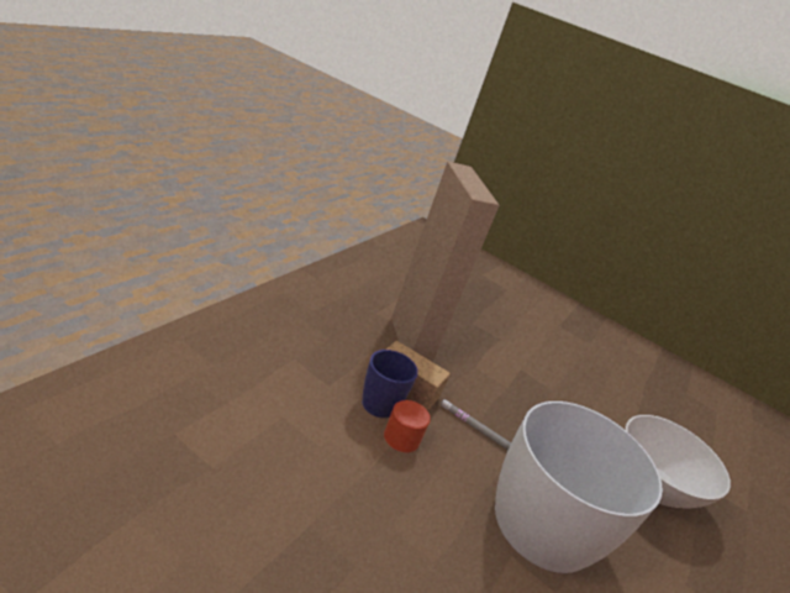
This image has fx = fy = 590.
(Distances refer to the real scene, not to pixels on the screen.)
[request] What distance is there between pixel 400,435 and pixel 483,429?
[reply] roughly 109 mm
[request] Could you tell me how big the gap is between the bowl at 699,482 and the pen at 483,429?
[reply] roughly 92 mm
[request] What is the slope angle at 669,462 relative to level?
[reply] roughly 49°
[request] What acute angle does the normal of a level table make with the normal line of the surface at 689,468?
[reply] roughly 55°
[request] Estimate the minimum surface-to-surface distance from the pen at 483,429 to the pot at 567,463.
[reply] roughly 20 mm
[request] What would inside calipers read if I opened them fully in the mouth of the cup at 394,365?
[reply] roughly 46 mm
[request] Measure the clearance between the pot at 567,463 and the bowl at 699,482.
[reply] roughly 51 mm
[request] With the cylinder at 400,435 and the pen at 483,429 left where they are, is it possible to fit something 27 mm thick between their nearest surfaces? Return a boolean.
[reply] true
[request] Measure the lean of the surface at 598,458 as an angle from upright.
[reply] roughly 5°
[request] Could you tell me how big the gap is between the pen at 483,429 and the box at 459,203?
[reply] roughly 55 mm
